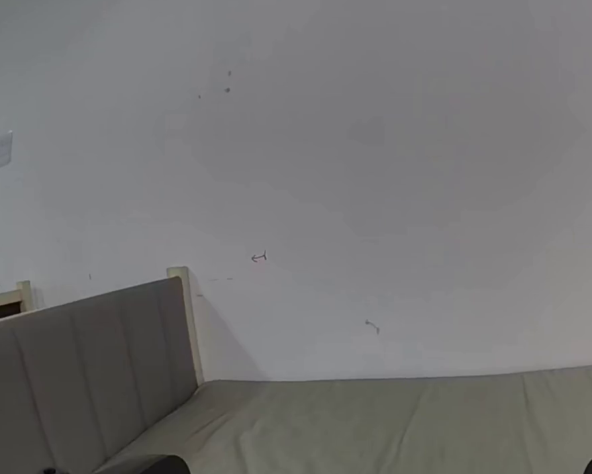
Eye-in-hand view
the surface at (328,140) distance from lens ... 110.4 centimeters
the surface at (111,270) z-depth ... 133.6 centimeters
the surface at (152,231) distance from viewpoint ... 127.9 centimeters
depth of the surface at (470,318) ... 99.5 centimeters
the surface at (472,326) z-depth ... 99.4 centimeters
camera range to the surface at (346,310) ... 109.8 centimeters
